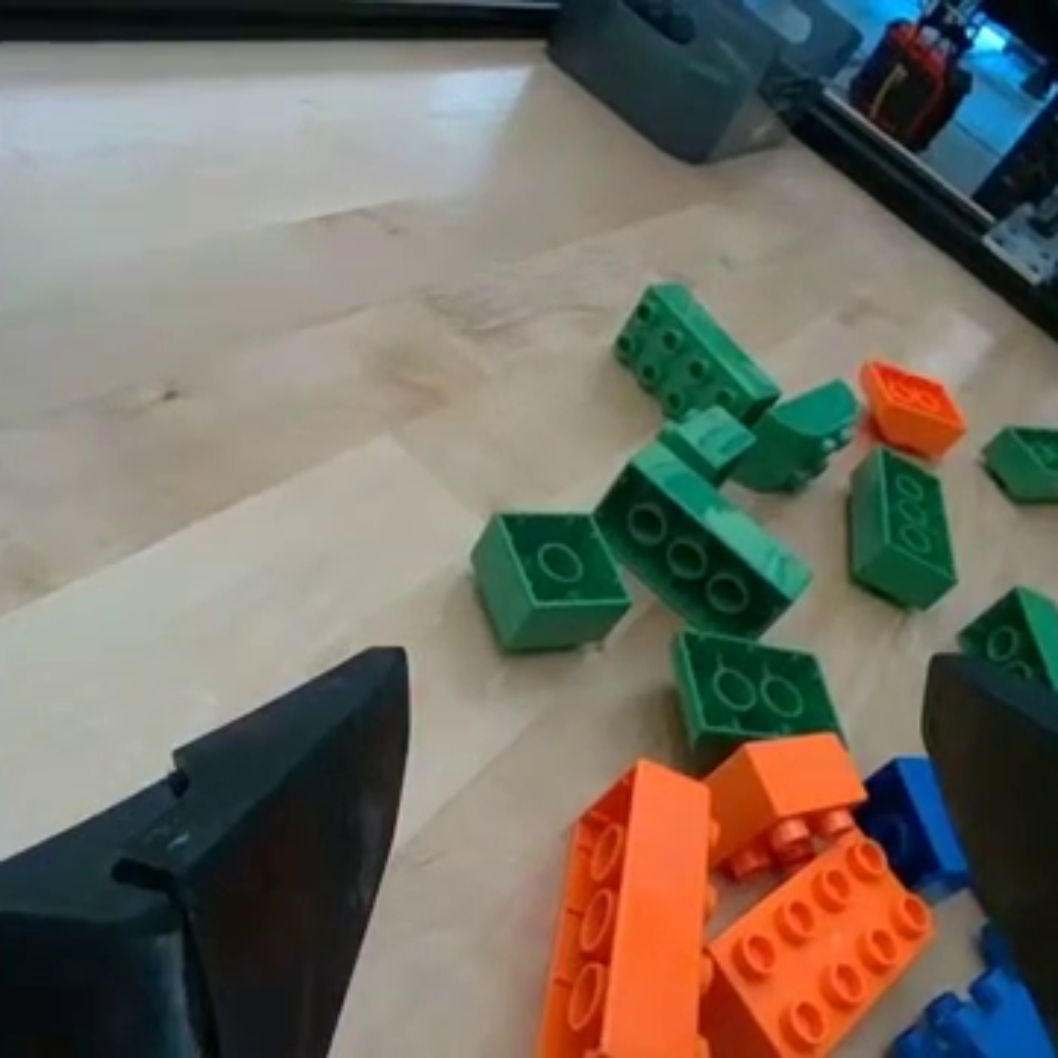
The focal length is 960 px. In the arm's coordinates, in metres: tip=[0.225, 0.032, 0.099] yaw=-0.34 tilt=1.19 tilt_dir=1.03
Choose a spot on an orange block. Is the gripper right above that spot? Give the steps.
Orange block: at (636, 906)
Spot straight below the gripper: (352, 1022)
Offset right in the picture ≈ 0.045 m
Offset up in the picture ≈ 0.019 m
Picture right, in the arm's axes = (cos(yaw), sin(yaw)) = (cos(-0.34), sin(-0.34)) = (0.943, -0.333)
Picture up, in the arm's axes = (-sin(yaw), cos(yaw)) = (0.333, 0.943)
Move = offset right × picture right + offset up × picture up = 0.045 × (0.943, -0.333) + 0.019 × (0.333, 0.943) = (0.049, 0.003) m
Goal = tip + move = (0.225, 0.032) + (0.049, 0.003) = (0.274, 0.035) m
Length of the move = √(0.049² + 0.003²) = 0.049 m
Lined up (within 0.02 m)? 0.049 ≥ 0.02, so no
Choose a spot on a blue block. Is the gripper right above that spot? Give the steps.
Blue block: at (903, 818)
Spot straight below the gripper: (352, 1022)
Offset right in the picture ≈ 0.129 m
Offset up in the picture ≈ 0.061 m
Picture right, in the arm's axes = (cos(yaw), sin(yaw)) = (cos(-0.34), sin(-0.34)) = (0.943, -0.333)
Picture up, in the arm's axes = (-sin(yaw), cos(yaw)) = (0.333, 0.943)
Move = offset right × picture right + offset up × picture up = 0.129 × (0.943, -0.333) + 0.061 × (0.333, 0.943) = (0.142, 0.015) m
Goal = tip + move = (0.225, 0.032) + (0.142, 0.015) = (0.367, 0.047) m
Length of the move = √(0.142² + 0.015²) = 0.143 m
Lined up (within 0.02 m)? 0.143 ≥ 0.02, so no
